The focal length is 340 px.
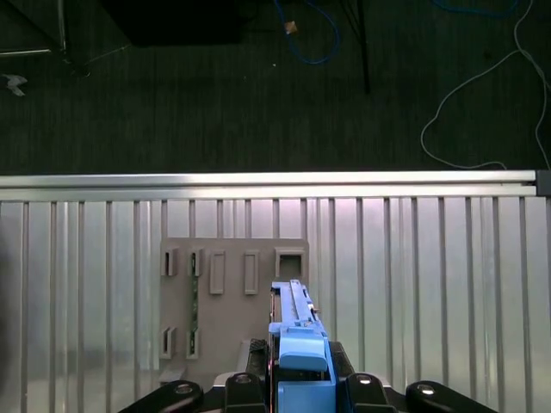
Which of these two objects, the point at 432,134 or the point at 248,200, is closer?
the point at 248,200

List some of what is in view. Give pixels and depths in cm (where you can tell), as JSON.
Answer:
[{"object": "disk", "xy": [292, 313]}, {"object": "grey fixture", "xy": [233, 292], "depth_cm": 46.9}]

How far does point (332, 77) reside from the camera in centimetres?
131.4

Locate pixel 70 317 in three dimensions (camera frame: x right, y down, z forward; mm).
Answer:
(-291, 151, 477)

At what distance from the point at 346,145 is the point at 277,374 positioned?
49.52 inches

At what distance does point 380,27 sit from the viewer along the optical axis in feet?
4.345

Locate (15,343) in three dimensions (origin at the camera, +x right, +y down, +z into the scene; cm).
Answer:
(-36.6, 18.8, 47.5)

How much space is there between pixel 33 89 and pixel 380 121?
4.412ft

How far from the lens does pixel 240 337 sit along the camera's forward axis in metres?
0.469

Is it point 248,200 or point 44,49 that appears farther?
point 44,49

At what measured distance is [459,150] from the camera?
132.2cm

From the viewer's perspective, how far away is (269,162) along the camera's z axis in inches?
51.32

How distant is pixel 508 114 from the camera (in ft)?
4.373

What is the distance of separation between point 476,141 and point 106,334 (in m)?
1.405

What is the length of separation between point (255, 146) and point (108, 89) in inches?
24.04

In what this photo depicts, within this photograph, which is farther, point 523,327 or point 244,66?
point 244,66

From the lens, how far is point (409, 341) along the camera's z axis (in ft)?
1.589

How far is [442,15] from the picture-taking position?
1.332 m
